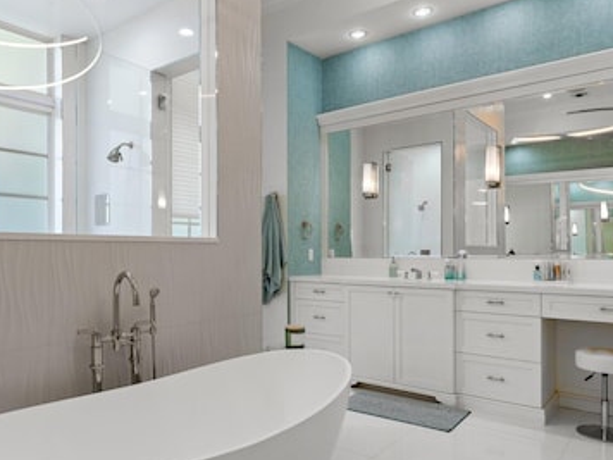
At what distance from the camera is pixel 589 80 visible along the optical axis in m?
3.51

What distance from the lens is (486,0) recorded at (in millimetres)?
3853

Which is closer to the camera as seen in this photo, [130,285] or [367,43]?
[130,285]

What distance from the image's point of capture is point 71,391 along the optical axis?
75.3 inches

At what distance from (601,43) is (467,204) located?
1326 millimetres

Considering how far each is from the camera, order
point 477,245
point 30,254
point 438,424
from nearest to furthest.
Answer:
point 30,254, point 438,424, point 477,245

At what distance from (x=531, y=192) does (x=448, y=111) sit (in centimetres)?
90

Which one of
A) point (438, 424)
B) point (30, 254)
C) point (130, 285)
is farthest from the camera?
point (438, 424)

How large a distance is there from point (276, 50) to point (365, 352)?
271cm

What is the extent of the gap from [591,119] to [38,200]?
11.4 ft

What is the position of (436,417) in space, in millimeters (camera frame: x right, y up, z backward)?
(812, -1204, -3197)

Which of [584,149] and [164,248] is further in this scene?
[584,149]

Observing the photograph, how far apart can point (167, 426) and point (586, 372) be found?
2913 mm

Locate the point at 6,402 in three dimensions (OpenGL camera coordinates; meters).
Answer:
(-1.13, -0.64, -1.70)

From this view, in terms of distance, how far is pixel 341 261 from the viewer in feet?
15.0

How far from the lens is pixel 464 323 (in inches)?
135

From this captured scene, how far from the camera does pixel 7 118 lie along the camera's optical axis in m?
2.17

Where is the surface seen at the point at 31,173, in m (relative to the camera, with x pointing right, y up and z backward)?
(-1.30, 0.27, -2.20)

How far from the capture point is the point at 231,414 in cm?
216

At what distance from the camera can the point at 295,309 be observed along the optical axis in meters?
4.21

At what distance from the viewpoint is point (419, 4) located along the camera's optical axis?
3.84m

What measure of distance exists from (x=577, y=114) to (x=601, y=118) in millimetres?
143

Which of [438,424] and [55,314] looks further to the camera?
[438,424]
